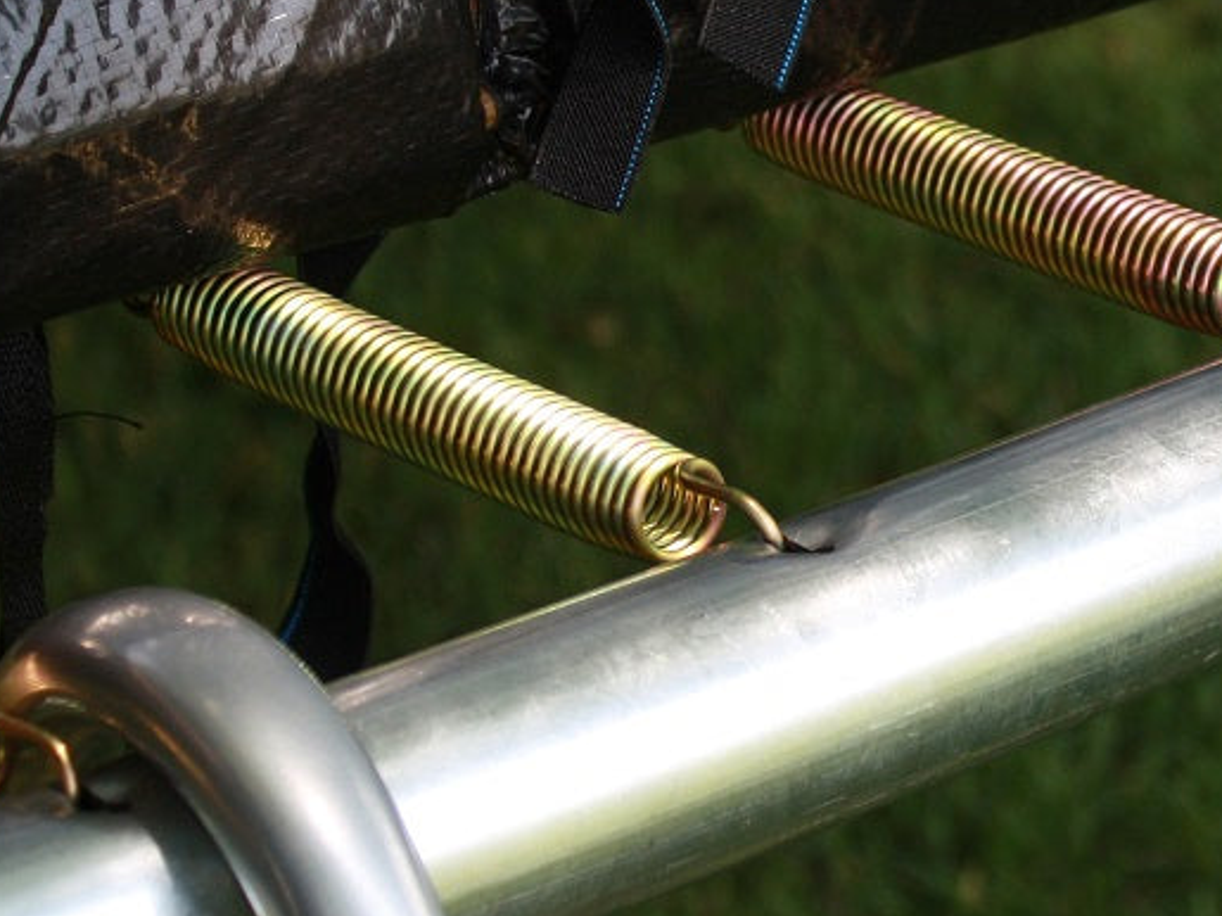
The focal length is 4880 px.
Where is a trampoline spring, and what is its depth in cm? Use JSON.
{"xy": [454, 414], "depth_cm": 106.8}
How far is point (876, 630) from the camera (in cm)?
100.9
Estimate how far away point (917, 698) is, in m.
1.015
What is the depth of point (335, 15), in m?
1.109
